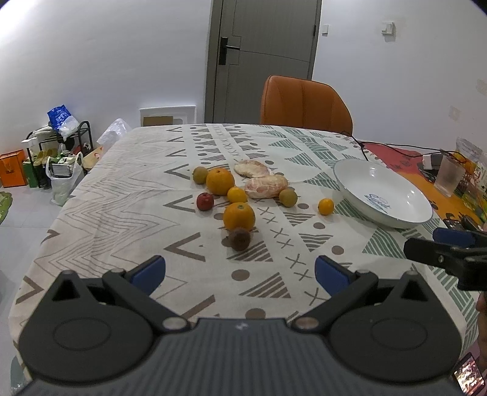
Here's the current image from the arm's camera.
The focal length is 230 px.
Which way the small orange at (326, 206) moves to reach the dark round fruit at (240, 239), left or right in the image: left.
direction to move the red apple to reach the small orange at (326, 206), left or right: right
